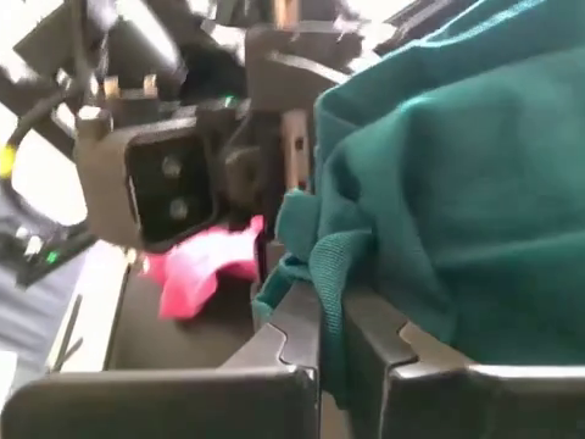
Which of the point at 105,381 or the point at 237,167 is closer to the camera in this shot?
the point at 105,381

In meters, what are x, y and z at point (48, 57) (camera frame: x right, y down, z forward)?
(-0.110, -0.073, 0.177)

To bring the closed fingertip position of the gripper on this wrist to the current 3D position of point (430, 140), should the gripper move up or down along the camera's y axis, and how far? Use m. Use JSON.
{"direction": "up", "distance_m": 0.040}

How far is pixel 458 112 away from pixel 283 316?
68 mm

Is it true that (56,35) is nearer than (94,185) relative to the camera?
No

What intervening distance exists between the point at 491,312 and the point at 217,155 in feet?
0.38

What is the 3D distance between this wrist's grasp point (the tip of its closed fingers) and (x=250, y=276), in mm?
278

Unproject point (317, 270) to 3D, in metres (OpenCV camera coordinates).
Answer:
(0.006, 0.012, 0.094)

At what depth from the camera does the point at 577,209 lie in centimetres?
10.0

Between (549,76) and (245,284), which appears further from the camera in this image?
(245,284)

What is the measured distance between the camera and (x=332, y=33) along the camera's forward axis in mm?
145

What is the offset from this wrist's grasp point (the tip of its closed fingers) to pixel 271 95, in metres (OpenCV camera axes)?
(-0.017, -0.061, 0.026)

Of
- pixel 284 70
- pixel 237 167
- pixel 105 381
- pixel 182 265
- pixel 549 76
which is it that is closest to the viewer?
pixel 105 381

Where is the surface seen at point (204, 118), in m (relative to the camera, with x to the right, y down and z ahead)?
(-0.036, -0.040, 0.159)

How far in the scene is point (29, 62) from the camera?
0.585 feet

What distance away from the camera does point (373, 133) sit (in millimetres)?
103

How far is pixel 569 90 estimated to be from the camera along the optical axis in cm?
9.9

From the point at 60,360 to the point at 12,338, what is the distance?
0.27 metres

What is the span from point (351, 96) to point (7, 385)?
2.47 m

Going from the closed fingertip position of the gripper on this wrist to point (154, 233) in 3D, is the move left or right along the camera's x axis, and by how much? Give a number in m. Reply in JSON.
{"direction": "left", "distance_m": 0.062}

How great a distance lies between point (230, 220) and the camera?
0.572ft

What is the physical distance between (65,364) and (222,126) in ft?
7.70

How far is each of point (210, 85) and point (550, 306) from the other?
0.20m

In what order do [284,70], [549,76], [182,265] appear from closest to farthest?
[549,76], [284,70], [182,265]

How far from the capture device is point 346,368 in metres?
0.08

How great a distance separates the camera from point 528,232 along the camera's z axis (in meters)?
0.10

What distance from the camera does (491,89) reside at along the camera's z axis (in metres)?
0.10
